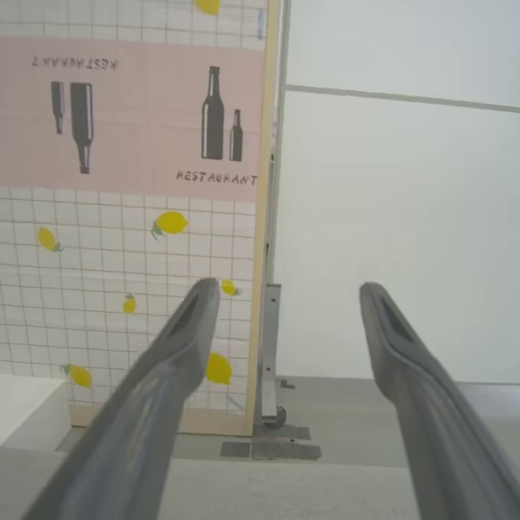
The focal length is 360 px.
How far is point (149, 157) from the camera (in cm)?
71.4
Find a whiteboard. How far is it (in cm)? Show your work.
Position in the image: (493, 210)
Opposite edges: (462, 380), (487, 111)
Apparent size = √((487 − 462)² + (380 − 111)²) = 270 px
Actual size ≈ 73.2 cm
Distance from the camera = focal length × actual size / apparent size = 360 × 73.2 / 270 = 97.6 cm
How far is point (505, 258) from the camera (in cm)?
94.4
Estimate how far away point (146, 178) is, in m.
0.723
